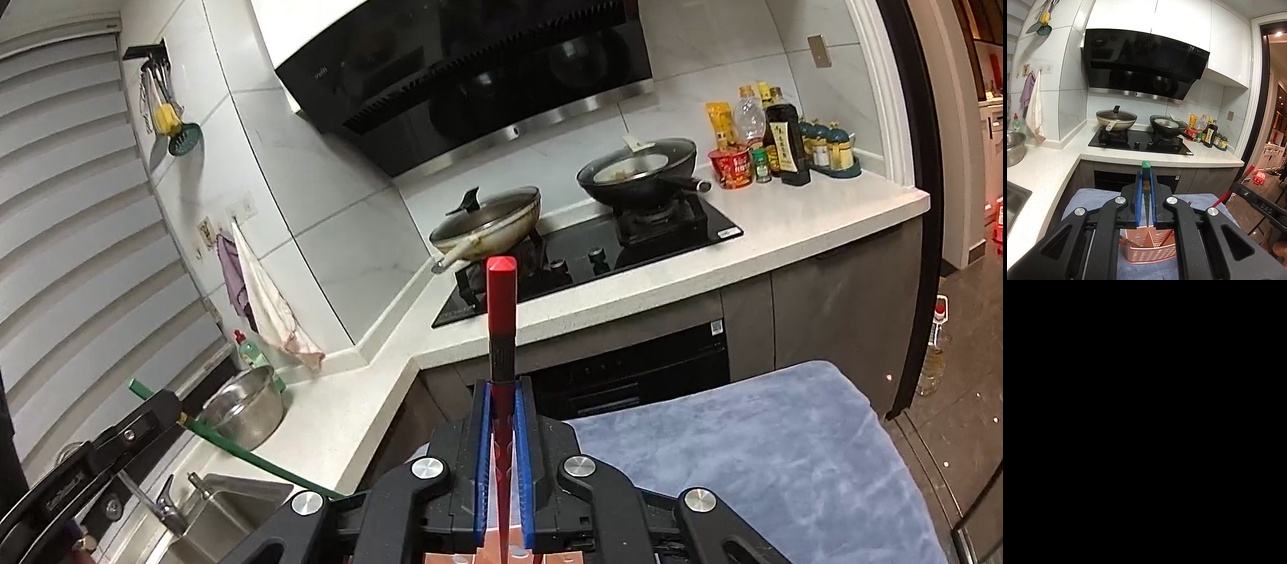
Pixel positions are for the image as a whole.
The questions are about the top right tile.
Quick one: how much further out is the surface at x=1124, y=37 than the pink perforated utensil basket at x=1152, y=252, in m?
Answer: The extra depth of the surface at x=1124, y=37 over the pink perforated utensil basket at x=1152, y=252 is 0.436 meters.
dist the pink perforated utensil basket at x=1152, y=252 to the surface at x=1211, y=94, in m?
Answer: The distance from the pink perforated utensil basket at x=1152, y=252 to the surface at x=1211, y=94 is 1.493 meters.
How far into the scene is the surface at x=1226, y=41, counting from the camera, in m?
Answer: From the lens, the surface at x=1226, y=41 is about 0.731 meters away.
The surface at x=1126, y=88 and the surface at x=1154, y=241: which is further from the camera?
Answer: In terms of distance to the camera, between the surface at x=1126, y=88 and the surface at x=1154, y=241 the larger belongs to the surface at x=1126, y=88.
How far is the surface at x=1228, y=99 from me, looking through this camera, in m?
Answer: The surface at x=1228, y=99 is at a depth of 1.208 meters.
